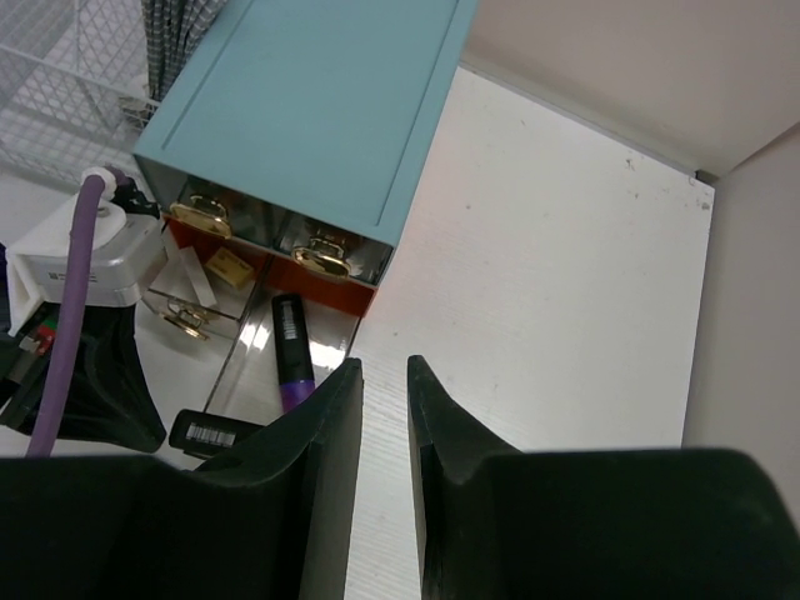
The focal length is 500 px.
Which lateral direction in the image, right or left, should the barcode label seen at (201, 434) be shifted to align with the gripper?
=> right
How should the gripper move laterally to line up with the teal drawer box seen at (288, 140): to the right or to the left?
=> left
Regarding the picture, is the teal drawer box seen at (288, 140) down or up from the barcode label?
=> up
